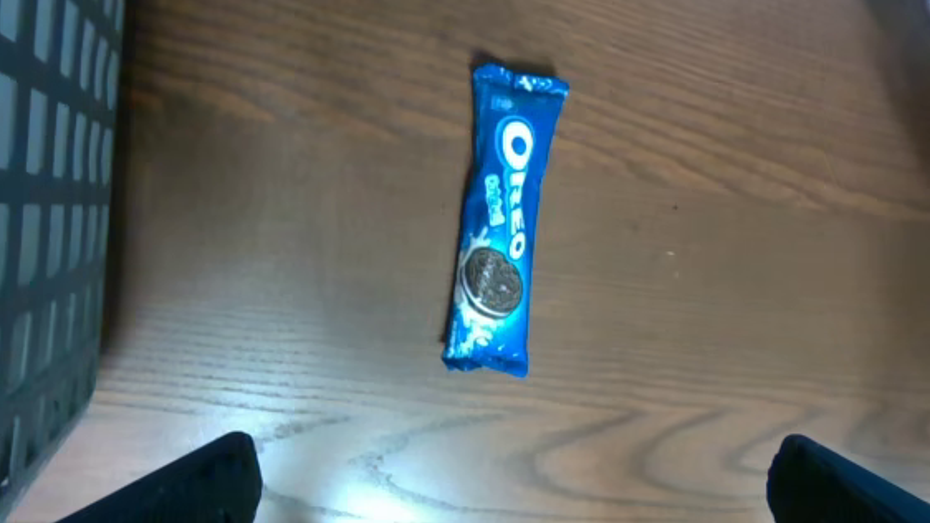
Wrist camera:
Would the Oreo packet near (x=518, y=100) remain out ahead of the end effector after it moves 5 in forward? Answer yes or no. Yes
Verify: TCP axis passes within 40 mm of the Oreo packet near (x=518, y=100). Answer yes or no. Yes
